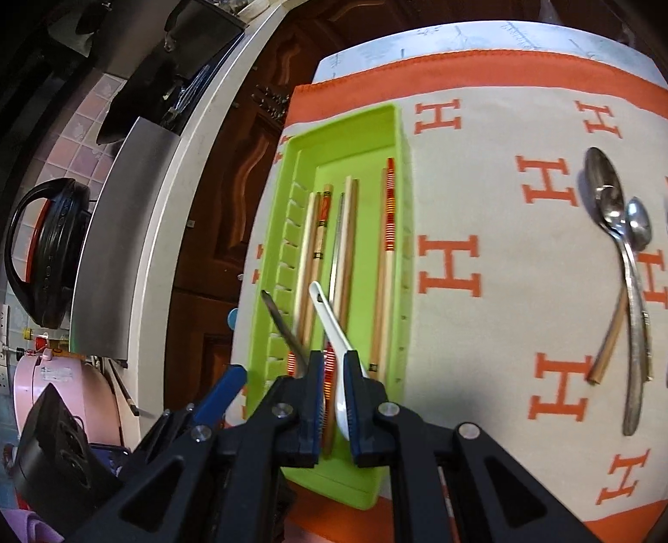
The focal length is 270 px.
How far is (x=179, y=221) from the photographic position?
294 mm

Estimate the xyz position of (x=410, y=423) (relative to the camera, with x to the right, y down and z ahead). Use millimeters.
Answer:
(24, 46, 68)

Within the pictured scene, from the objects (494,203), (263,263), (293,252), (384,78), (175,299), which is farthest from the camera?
(175,299)

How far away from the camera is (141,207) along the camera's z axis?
0.967 ft

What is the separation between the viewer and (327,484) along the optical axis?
141 millimetres

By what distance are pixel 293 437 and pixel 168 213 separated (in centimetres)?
31.5

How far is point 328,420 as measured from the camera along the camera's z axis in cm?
18.4

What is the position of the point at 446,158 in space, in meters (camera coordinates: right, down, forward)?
(0.096, -0.098, 0.196)

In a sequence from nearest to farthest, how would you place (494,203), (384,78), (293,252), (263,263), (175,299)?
1. (494,203)
2. (263,263)
3. (293,252)
4. (384,78)
5. (175,299)

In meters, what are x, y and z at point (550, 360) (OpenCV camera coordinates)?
(0.140, 0.054, 0.120)

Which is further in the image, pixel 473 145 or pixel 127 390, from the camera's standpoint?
pixel 127 390

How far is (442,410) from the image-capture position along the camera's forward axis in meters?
0.151

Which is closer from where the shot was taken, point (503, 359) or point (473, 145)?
point (503, 359)

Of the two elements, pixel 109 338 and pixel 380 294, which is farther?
pixel 109 338

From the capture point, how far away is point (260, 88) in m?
0.429

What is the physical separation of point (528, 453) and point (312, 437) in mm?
158

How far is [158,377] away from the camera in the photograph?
25.4 cm

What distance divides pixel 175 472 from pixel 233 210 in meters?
0.401

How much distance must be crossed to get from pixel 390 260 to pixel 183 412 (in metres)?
0.186

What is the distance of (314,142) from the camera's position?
0.787 feet

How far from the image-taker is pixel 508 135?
0.167 metres

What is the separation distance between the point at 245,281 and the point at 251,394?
0.440ft

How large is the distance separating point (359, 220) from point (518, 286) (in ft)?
0.457
